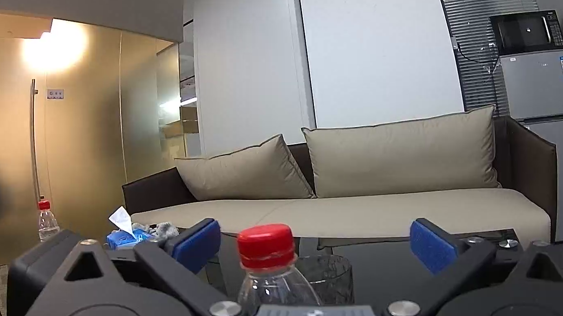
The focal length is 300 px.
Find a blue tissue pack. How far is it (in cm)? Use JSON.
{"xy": [124, 235], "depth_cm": 57.9}
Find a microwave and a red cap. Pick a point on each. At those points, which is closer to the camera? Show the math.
Microwave: at (525, 32), depth ≈ 135.8 cm
Red cap: at (267, 245), depth ≈ 12.7 cm
Depths: 12.7 < 135.8
Closer: red cap
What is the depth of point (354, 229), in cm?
93.5
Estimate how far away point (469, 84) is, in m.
1.92
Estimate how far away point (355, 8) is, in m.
1.81
